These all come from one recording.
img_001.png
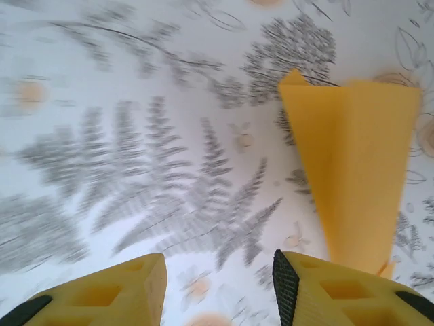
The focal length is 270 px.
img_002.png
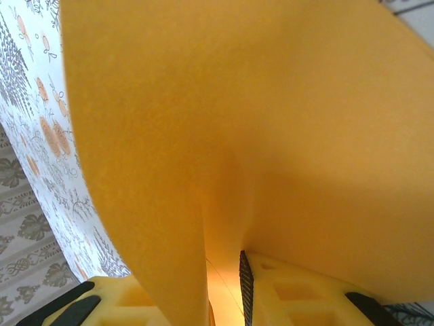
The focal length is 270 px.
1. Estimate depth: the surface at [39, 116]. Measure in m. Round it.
Approximately 0.24 meters
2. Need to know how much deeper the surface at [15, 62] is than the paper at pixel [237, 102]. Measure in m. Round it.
Approximately 0.16 meters
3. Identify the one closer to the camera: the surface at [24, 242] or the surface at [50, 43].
The surface at [50, 43]
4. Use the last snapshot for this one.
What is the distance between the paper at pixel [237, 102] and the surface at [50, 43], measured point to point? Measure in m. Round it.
Approximately 0.14 meters
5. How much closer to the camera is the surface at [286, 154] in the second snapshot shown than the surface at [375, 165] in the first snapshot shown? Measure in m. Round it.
0.10 meters
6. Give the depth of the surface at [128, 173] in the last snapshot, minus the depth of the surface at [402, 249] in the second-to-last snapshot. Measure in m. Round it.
-0.12 meters
